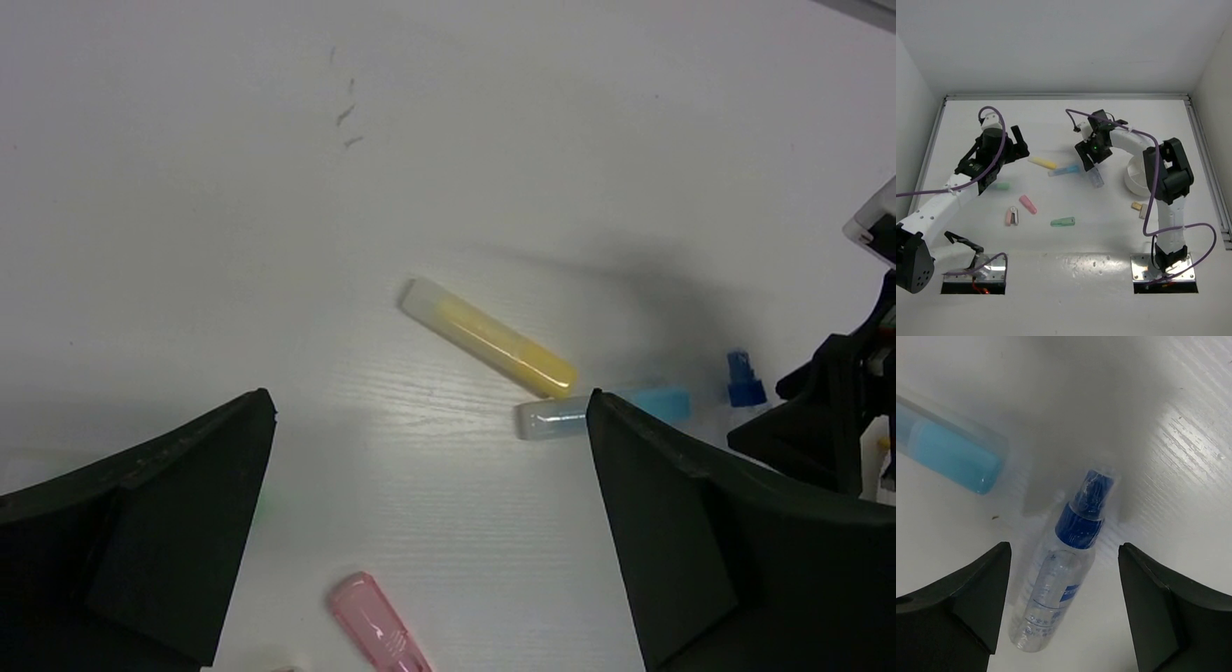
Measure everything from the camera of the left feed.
For the fingertips to be even with the yellow stick @ (487, 335), the arm must advance 5.2 inches.
Measured against the claw, the blue stick @ (564, 417) lies right.
The pink stick @ (374, 624) sits 8.1 inches from the gripper's fingertips.
Relative to my fingers, the yellow stick @ (487, 335) is on my right.
